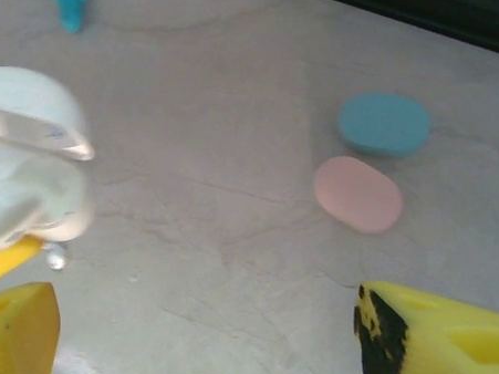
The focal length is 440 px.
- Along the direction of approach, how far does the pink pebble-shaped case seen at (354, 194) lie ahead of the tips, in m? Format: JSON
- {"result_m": 0.18}
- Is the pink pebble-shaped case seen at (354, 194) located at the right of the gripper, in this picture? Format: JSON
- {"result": true}
